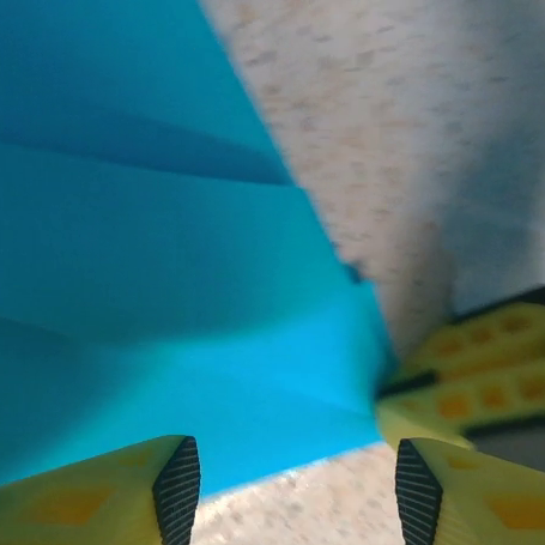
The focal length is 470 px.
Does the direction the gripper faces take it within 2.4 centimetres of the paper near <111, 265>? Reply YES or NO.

NO

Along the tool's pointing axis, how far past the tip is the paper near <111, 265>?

approx. 2.0 centimetres

